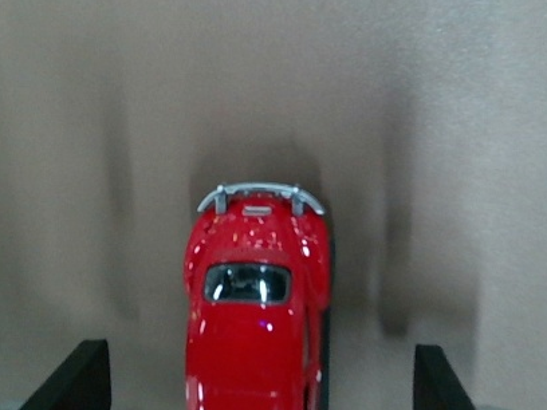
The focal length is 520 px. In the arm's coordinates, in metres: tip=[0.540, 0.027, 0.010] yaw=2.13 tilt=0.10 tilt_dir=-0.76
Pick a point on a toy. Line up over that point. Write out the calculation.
Toy: pixel (256, 327)
Going straight down, the gripper lands at: (266, 356)
Gap right in the picture ≈ 0.002 m
Gap up in the picture ≈ 0.021 m
Picture right, in the arm's axes = (cos(yaw), sin(yaw)) = (cos(2.13), sin(2.13)) = (-0.531, 0.848)
Picture up, in the arm's axes = (-sin(yaw), cos(yaw)) = (-0.848, -0.531)
Move = gap right · picture right + gap up · picture up = 0.002 · (-0.531, 0.848) + 0.021 · (-0.848, -0.531) = (-0.019, -0.009) m
Target = tip + move = (0.540, 0.027) + (-0.019, -0.009) = (0.521, 0.018) m
Length of the move = √((-0.019)² + (-0.009)²) = 0.021 m
Already lined up (within 0.02 m)? 0.021 ≥ 0.02, so no
